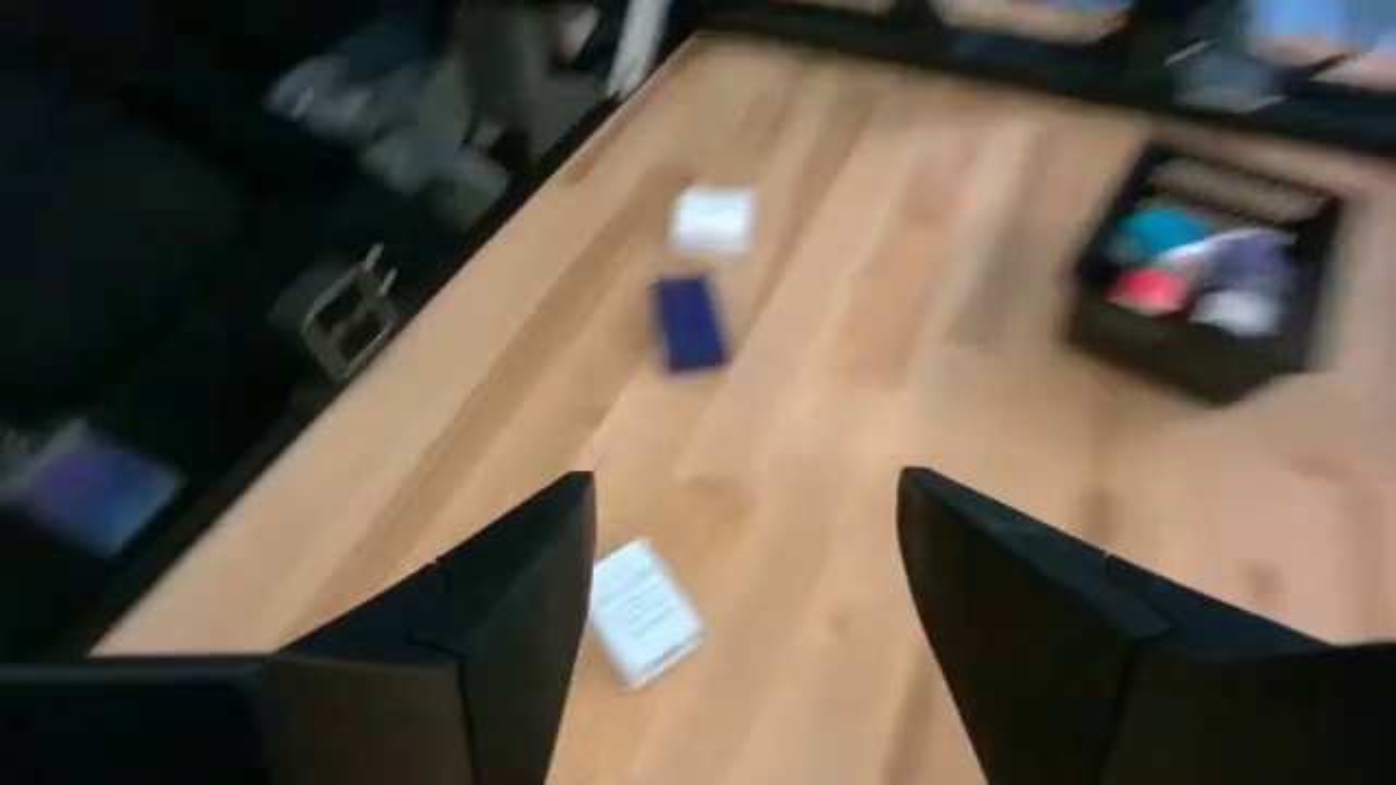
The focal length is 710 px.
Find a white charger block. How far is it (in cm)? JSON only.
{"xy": [646, 622], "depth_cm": 28.2}
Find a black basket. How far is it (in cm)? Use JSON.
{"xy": [1213, 363], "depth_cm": 33.0}
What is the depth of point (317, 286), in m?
0.362
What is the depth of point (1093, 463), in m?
0.340
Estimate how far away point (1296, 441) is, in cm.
34.2
